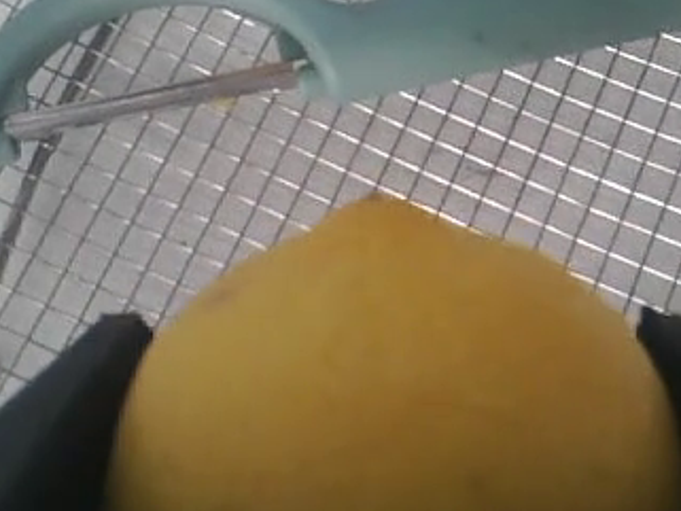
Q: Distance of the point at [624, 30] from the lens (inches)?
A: 7.1 in.
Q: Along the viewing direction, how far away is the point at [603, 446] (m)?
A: 0.091 m.
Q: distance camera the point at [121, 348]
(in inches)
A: 4.2 in.
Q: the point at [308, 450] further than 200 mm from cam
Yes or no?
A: No.
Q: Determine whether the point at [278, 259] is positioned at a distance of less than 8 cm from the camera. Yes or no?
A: No.
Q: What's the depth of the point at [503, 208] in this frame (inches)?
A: 7.7 in.
